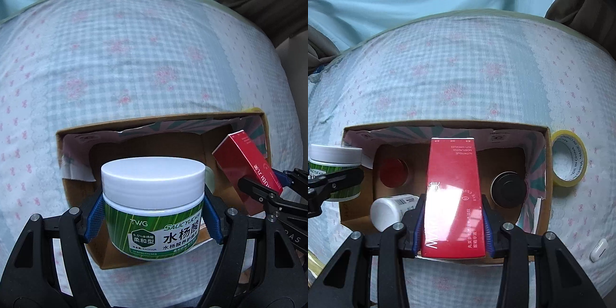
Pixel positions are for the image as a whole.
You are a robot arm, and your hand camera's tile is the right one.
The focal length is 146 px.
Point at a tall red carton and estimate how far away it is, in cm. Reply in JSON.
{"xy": [454, 199], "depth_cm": 9.6}
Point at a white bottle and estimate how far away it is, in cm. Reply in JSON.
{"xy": [387, 210], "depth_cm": 16.2}
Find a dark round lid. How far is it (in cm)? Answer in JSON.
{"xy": [508, 189], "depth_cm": 19.1}
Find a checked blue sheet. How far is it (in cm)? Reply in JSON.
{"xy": [451, 83], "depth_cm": 27.4}
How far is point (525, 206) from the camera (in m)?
0.199
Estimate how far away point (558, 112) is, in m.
0.223
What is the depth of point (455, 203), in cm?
9.5
